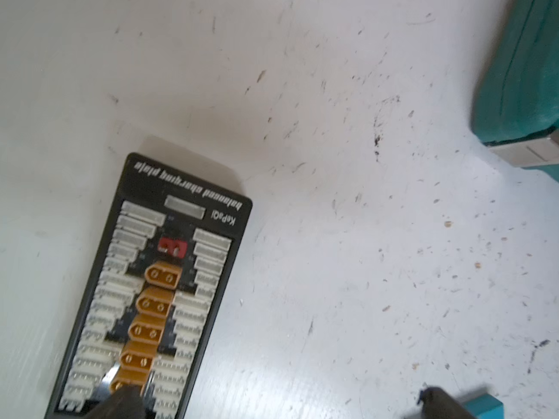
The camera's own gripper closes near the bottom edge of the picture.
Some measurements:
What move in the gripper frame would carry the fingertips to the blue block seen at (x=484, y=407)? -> 168 millimeters right; 136 millimeters down; 91 millimeters forward
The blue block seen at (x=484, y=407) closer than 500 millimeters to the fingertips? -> Yes
